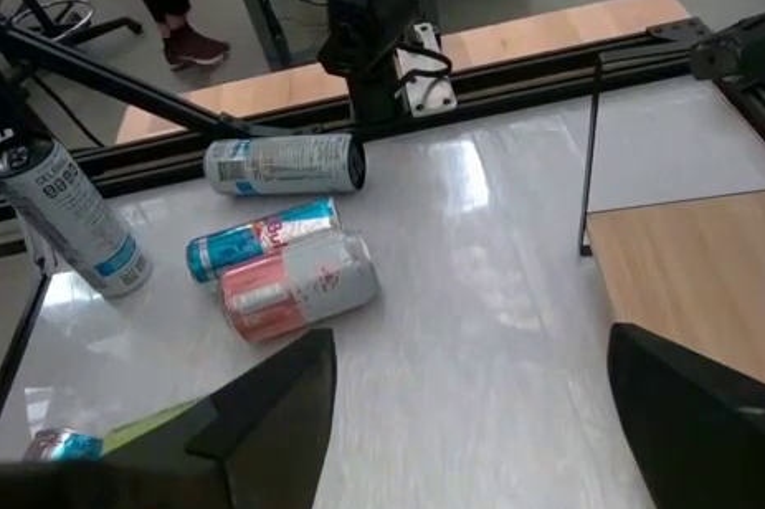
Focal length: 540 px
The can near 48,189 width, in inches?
2.1 inches
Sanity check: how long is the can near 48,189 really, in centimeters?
15.8 centimeters
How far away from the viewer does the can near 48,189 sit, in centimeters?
41.0 centimeters
